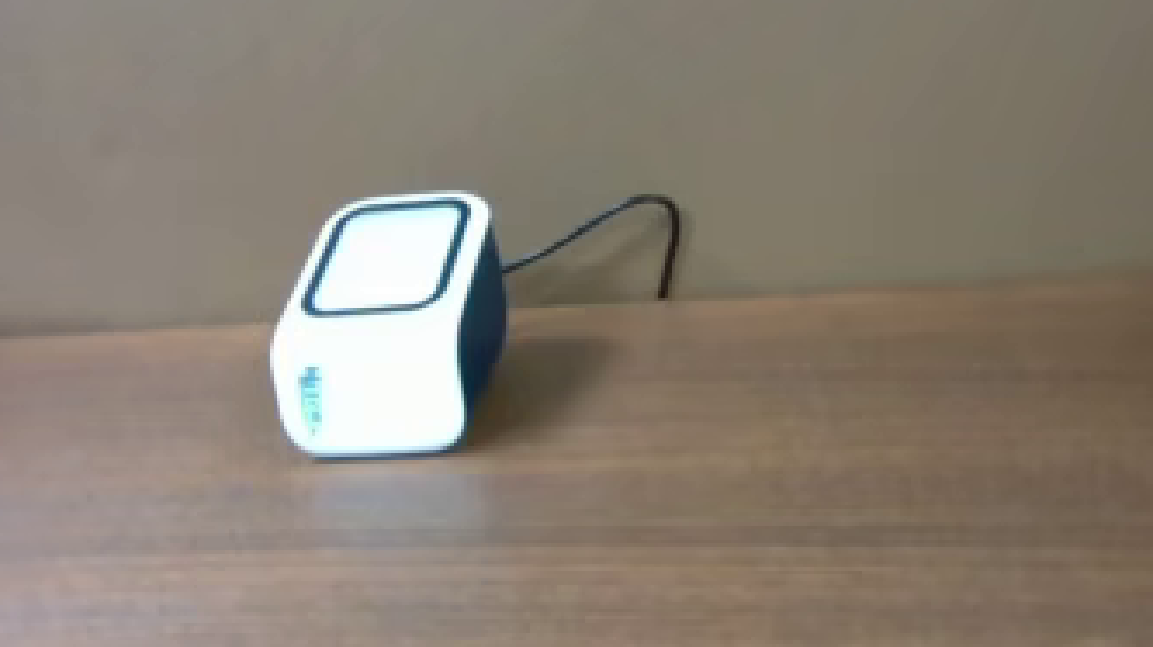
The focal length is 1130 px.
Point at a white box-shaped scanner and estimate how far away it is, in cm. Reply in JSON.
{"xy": [392, 316], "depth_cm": 50.4}
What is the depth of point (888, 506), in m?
0.438
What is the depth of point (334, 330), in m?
0.500
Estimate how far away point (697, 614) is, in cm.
39.3
